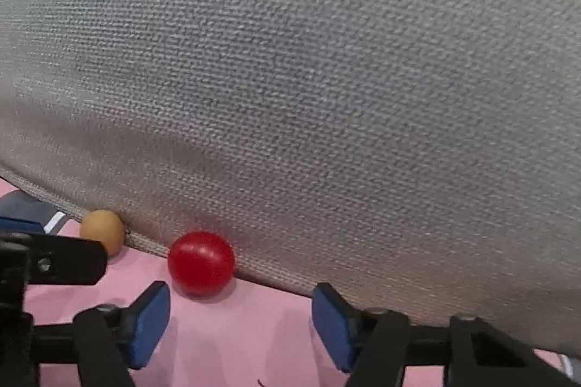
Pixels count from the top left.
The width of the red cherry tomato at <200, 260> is 30 mm.
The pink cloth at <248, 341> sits 156 mm from the camera.
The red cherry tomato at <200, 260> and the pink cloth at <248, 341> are 41 mm apart.
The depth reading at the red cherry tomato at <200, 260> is 174 mm.
